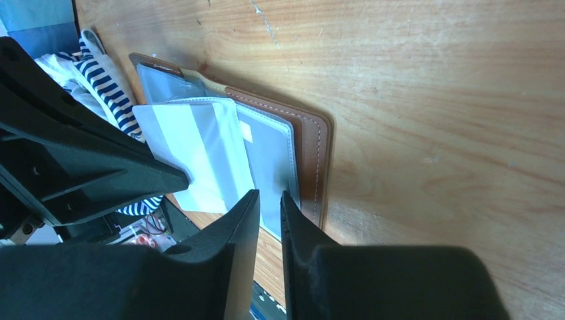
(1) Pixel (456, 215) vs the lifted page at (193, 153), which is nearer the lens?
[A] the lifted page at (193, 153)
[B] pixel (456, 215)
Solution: B
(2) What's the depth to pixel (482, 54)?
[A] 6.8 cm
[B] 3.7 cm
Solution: A
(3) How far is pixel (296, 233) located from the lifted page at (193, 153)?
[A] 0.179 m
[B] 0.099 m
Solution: B
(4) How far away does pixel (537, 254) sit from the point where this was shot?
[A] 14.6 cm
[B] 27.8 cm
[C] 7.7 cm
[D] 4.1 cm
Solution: C
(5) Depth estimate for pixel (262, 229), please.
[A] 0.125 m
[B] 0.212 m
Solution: B
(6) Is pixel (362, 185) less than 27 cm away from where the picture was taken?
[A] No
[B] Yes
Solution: B
